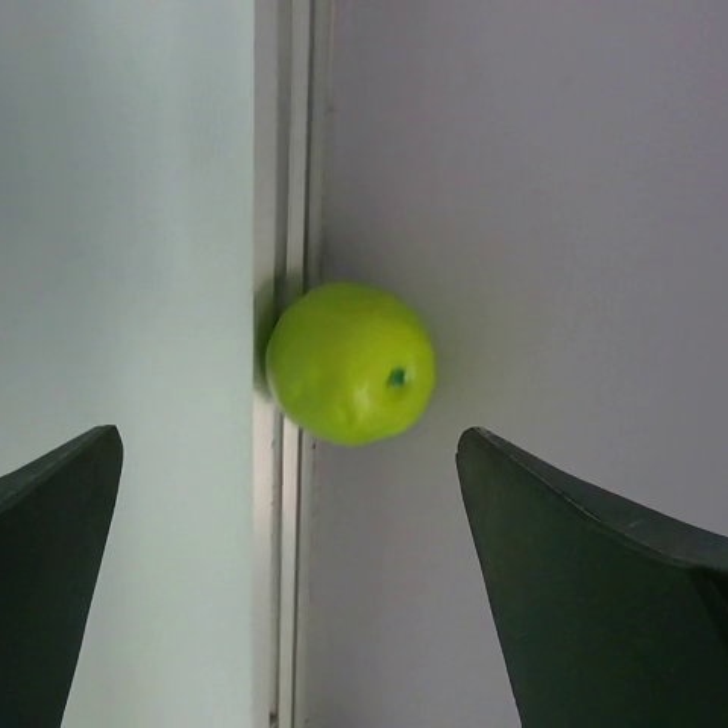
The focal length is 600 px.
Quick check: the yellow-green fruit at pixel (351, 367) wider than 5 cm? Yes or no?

yes

